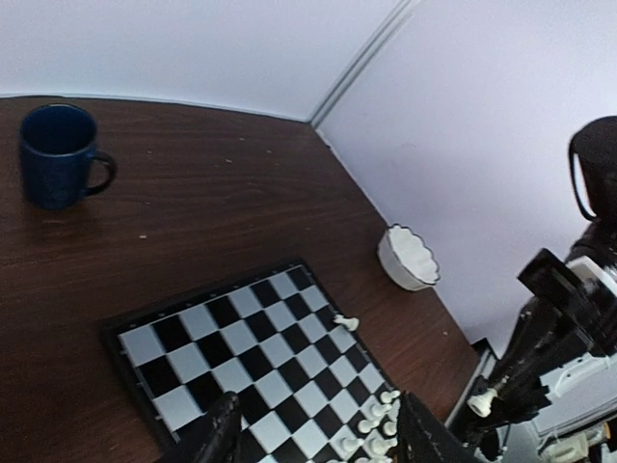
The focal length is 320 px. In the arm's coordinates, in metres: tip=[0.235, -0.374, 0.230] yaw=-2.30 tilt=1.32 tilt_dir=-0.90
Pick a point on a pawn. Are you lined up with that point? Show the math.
Pawn: at (387, 397)
Spot straight below the gripper: (174, 461)
Gap right in the picture: about 0.233 m
Gap up in the picture: about 0.112 m
Picture right, in the arm's axes = (cos(yaw), sin(yaw)) = (cos(-2.30), sin(-2.30)) = (-0.666, -0.746)
Picture up, in the arm's axes = (-sin(yaw), cos(yaw)) = (0.746, -0.666)
Move = gap right * picture right + gap up * picture up = 0.233 * (-0.666, -0.746) + 0.112 * (0.746, -0.666) = (-0.072, -0.248) m
Target = tip + move = (0.235, -0.374) + (-0.072, -0.248) = (0.163, -0.622) m
Length of the move = sqrt((-0.072)^2 + (-0.248)^2) = 0.258 m
Lined up (within 0.02 m)? 0.258 >= 0.02, so no
